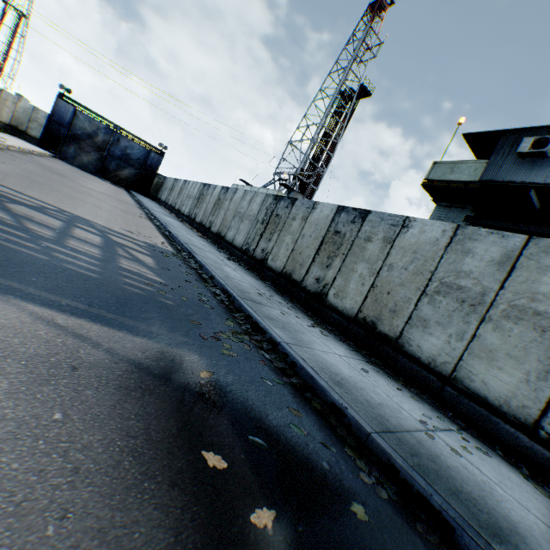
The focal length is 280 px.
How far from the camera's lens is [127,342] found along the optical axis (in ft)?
9.07

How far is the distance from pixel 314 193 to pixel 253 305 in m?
33.1

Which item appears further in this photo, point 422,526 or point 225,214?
point 225,214

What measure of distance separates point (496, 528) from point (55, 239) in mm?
6666

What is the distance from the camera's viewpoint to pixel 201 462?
183 centimetres

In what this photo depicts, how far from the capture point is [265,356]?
408cm

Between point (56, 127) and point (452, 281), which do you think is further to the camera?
point (56, 127)

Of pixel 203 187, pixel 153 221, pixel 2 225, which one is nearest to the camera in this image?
pixel 2 225

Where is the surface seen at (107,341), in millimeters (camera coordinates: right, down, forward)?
(-1597, 636, 2627)

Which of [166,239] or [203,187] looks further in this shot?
[203,187]

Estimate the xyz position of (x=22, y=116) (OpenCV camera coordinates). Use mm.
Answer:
(-25266, -15882, 27547)

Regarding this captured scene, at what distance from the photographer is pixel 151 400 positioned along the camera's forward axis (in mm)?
2166

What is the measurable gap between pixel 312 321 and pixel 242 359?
388 cm

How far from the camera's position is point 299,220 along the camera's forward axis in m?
10.1

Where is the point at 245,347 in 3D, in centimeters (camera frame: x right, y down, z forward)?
(-44, 107, 404)

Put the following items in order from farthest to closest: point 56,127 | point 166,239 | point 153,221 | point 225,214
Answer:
1. point 56,127
2. point 225,214
3. point 153,221
4. point 166,239

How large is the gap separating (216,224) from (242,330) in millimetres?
12564

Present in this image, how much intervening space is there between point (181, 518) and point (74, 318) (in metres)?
2.15

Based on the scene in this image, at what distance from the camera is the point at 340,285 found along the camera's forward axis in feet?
25.2

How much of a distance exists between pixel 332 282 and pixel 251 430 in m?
6.01

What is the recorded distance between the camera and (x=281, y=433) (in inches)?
99.3

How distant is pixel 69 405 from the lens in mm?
1784

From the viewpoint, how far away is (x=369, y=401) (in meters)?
3.70
